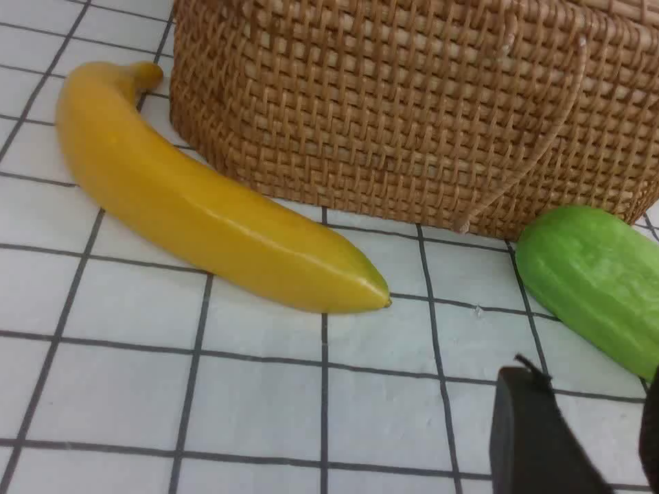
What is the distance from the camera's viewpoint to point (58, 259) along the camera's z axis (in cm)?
25.0

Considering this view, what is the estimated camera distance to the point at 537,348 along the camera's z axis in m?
0.28

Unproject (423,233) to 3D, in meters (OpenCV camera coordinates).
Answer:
(0.048, -0.007, 0.312)

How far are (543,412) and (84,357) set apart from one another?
17.4 centimetres

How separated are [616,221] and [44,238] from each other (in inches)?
9.57

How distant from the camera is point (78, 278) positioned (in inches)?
9.69

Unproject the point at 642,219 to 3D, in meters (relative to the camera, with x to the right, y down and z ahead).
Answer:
(0.190, -0.017, 0.370)

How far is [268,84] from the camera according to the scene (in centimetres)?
25.4

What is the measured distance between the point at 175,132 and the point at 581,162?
19.8 cm

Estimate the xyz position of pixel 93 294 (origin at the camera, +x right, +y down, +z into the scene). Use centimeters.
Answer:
(-9.0, 1.8, 24.2)

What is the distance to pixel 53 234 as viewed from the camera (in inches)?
10.20

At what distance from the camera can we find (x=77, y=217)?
26.8 centimetres

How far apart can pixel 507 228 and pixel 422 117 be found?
0.267 ft

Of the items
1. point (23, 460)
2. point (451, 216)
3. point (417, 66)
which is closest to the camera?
point (23, 460)

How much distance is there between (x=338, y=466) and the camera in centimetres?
21.4

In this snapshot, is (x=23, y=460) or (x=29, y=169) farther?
(x=29, y=169)

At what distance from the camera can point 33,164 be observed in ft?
0.93

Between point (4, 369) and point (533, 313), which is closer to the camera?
point (4, 369)

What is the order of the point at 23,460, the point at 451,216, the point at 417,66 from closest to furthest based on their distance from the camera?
the point at 23,460 → the point at 417,66 → the point at 451,216

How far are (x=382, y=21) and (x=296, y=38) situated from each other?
0.03 meters

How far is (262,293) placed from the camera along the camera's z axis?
25.6 cm

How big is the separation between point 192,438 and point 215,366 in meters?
0.03

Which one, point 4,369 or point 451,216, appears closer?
point 4,369
